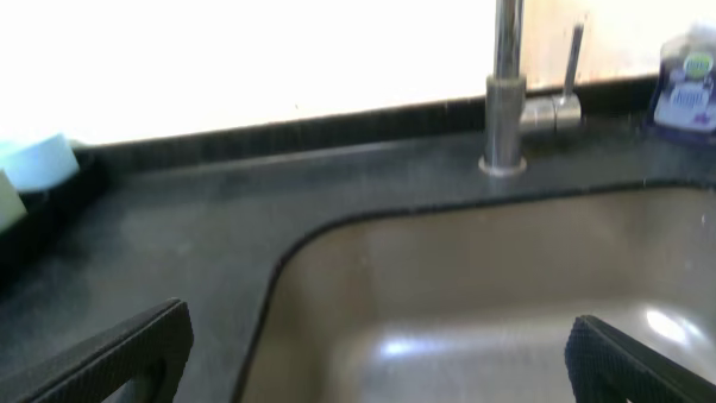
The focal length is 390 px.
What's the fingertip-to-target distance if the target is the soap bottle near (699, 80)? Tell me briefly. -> The gap from the gripper tips to the soap bottle near (699, 80) is around 44.4 centimetres.
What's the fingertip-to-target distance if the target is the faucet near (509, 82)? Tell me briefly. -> The gap from the gripper tips to the faucet near (509, 82) is around 31.0 centimetres.
